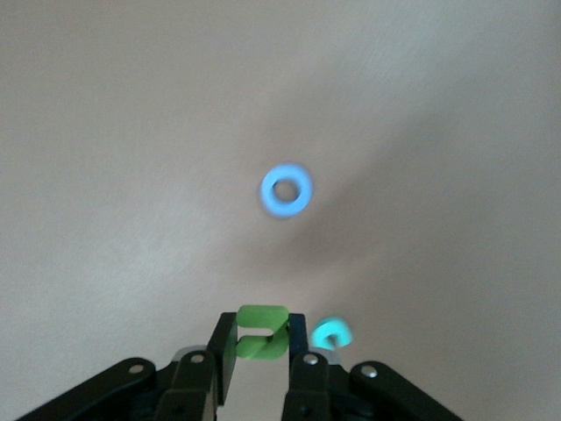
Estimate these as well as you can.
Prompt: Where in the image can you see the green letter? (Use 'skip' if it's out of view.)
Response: [263, 315]

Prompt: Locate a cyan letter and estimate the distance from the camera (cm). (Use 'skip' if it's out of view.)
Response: [332, 333], 22 centimeters

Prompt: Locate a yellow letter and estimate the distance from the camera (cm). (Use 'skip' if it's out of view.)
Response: skip

